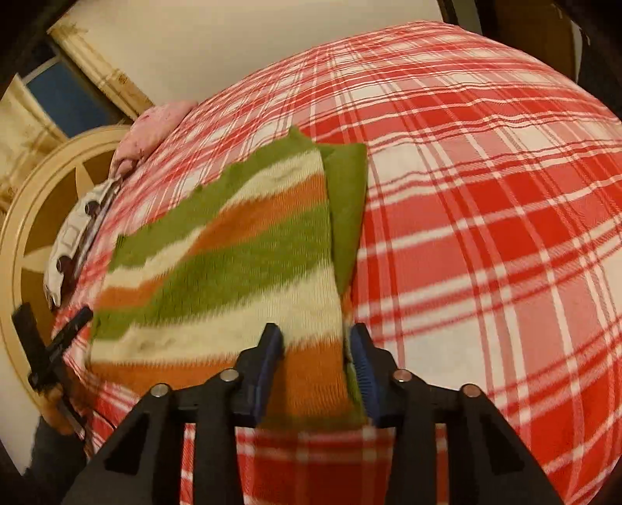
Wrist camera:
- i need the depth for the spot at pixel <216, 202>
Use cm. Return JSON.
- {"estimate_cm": 25.2}
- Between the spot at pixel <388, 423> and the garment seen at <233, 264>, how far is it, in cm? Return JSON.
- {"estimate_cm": 14.7}
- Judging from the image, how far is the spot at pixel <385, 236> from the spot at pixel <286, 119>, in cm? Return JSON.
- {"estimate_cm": 26.8}
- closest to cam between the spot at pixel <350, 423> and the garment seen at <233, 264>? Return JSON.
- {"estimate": "spot at pixel <350, 423>"}
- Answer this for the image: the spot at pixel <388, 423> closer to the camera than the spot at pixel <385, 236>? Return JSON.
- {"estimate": true}
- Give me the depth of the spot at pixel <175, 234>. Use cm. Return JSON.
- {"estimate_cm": 25.2}
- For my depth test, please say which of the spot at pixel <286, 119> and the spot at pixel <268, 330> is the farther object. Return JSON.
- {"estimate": "spot at pixel <286, 119>"}
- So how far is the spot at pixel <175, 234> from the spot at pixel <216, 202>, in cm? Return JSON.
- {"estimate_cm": 6.5}
